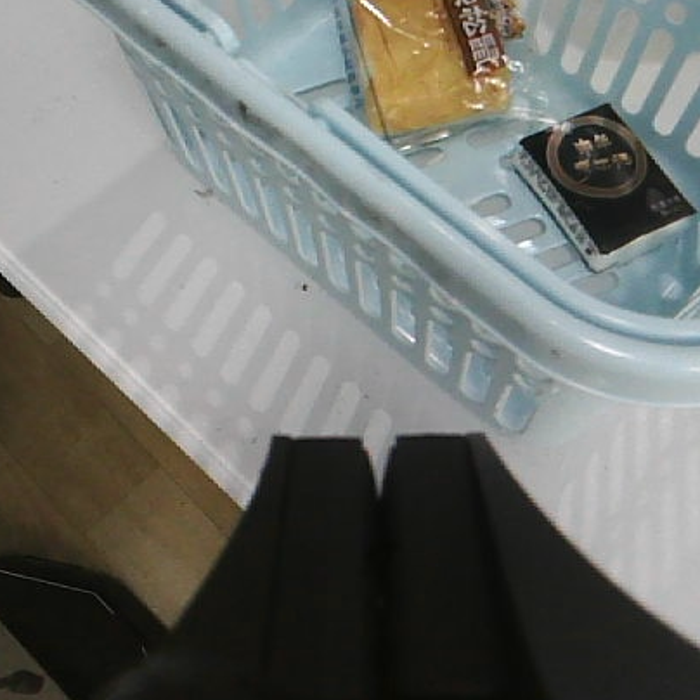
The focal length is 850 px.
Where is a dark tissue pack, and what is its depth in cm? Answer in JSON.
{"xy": [586, 167], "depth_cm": 41.1}
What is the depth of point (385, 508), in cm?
10.1
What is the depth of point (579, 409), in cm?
30.2
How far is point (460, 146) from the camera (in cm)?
44.9
